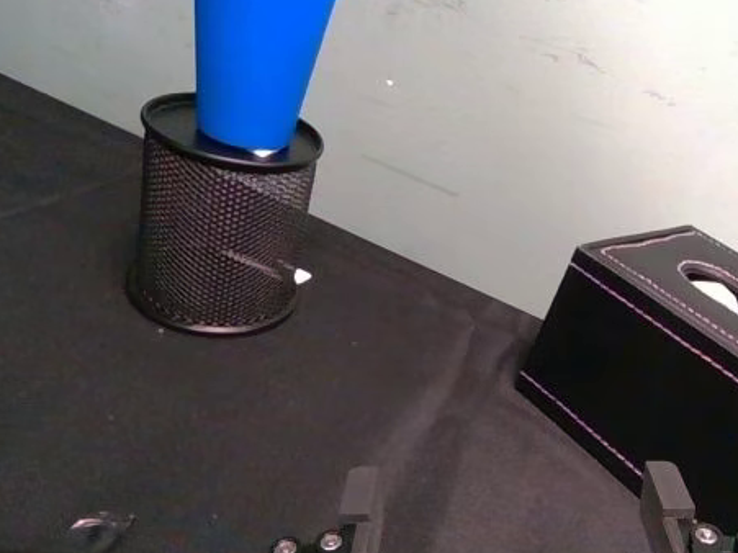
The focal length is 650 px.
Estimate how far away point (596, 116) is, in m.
0.630
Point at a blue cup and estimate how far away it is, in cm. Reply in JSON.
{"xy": [264, 2], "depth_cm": 25.9}
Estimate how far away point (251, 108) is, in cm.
28.5
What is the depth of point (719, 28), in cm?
56.5
